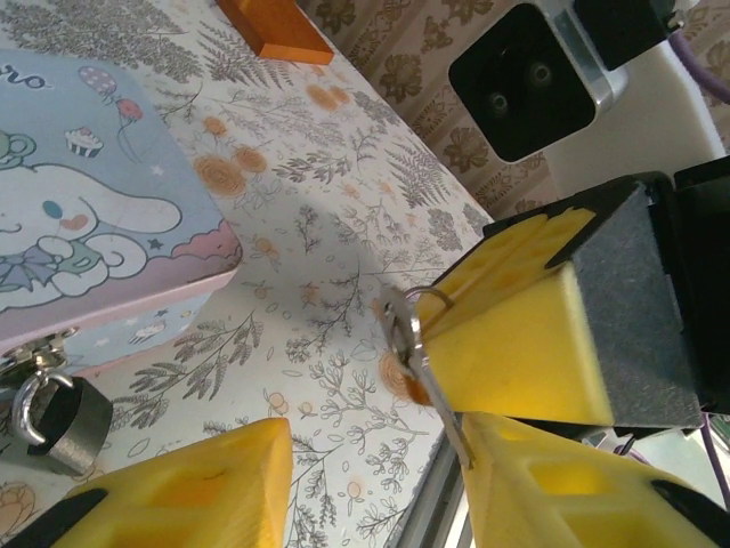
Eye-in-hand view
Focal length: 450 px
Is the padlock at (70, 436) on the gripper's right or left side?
left

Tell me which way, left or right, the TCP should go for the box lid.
left

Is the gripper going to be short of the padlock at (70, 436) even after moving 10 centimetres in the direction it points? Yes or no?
no

